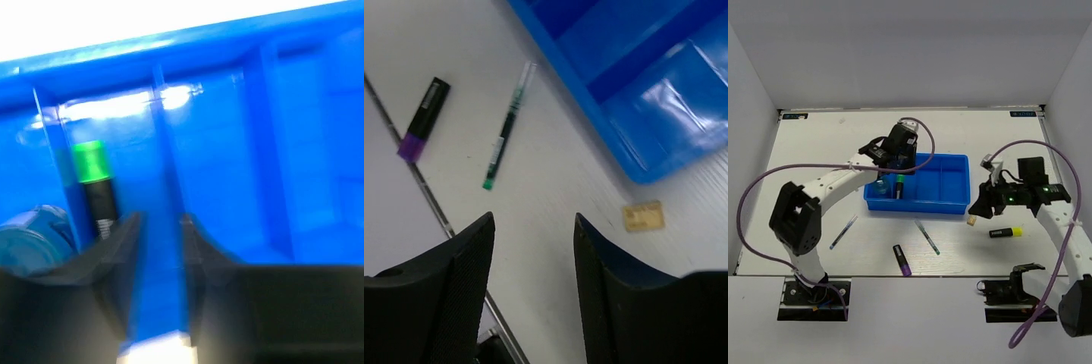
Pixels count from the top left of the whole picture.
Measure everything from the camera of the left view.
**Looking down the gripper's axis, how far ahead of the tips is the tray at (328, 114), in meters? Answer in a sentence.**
Looking down the gripper's axis, the fingertips are behind the tray at (328, 114) by 0.153 meters.

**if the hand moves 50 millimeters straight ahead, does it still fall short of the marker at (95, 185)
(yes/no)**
Yes

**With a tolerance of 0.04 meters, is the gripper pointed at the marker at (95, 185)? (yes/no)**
No

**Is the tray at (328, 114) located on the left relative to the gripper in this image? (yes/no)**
No

